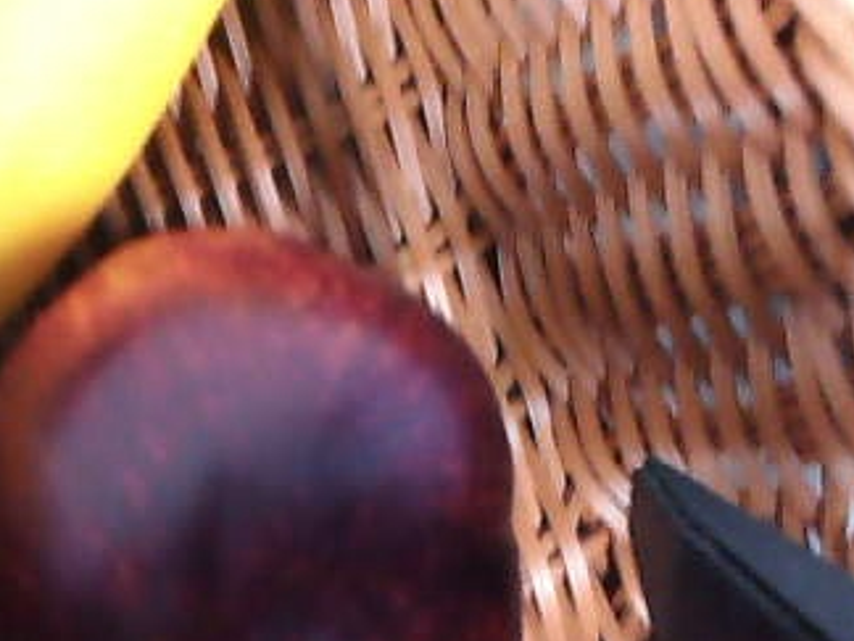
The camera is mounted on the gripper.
(1) If the gripper moves 0.082 m straight forward, do its fingertips overshoot the position level with the wicker basket at pixel x=570, y=51?
a) No b) Yes
Solution: b
(2) Which way do we move the wicker basket at pixel x=570, y=51 to line it up with the gripper, right or left in the photo?
a) right b) left
Solution: b
(3) Gripper should close in on the wicker basket at pixel x=570, y=51. Down or up in the image?
a) down b) up
Solution: b
